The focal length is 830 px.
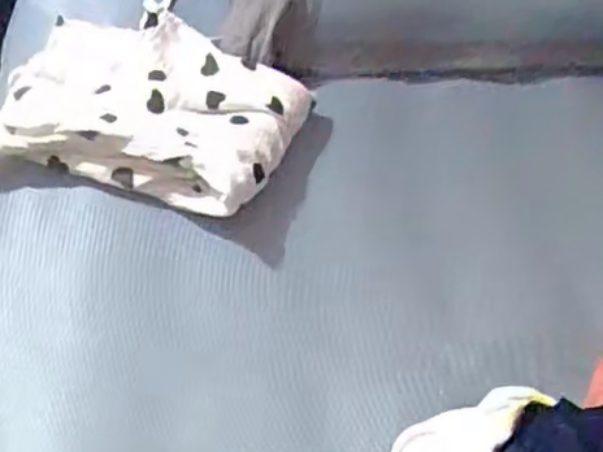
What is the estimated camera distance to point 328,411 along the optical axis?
792 millimetres

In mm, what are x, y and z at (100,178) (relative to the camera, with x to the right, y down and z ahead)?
(-192, -45, 794)

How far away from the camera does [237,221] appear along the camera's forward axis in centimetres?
78.9

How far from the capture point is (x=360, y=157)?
0.905 metres

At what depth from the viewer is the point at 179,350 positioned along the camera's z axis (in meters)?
0.797

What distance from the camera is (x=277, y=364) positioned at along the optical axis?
31.70 inches

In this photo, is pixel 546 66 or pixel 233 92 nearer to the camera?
pixel 233 92

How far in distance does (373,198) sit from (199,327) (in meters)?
0.240

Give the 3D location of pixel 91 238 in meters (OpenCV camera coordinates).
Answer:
(-0.205, 0.012, 0.807)

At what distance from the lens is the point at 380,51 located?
3.161 feet

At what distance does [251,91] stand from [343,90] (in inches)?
4.09

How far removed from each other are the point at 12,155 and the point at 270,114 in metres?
0.254

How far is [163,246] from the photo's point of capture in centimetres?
81.1

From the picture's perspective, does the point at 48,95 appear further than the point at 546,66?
No

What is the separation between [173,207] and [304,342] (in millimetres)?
185

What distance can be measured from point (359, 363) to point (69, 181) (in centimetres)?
33.6

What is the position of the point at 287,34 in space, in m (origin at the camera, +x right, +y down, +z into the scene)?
(-0.015, -0.210, 0.913)

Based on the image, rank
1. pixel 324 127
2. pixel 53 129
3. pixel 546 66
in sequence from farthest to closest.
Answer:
pixel 546 66, pixel 324 127, pixel 53 129

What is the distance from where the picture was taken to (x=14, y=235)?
2.656 ft

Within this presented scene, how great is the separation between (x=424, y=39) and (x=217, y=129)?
31.0 centimetres

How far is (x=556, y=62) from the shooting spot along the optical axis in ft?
3.185

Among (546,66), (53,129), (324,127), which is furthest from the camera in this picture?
(546,66)

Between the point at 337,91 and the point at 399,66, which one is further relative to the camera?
the point at 399,66
